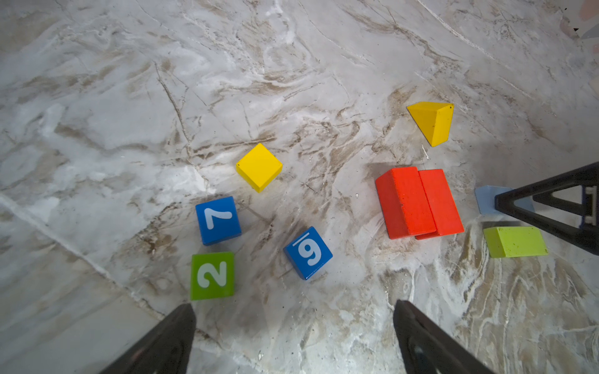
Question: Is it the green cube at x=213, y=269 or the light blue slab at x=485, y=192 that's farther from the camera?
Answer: The light blue slab, I'd say.

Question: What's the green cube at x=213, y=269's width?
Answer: Close to 3.0 centimetres.

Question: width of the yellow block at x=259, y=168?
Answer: It's about 3.3 centimetres across.

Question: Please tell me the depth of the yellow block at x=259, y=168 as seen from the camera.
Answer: Depth: 18.7 centimetres.

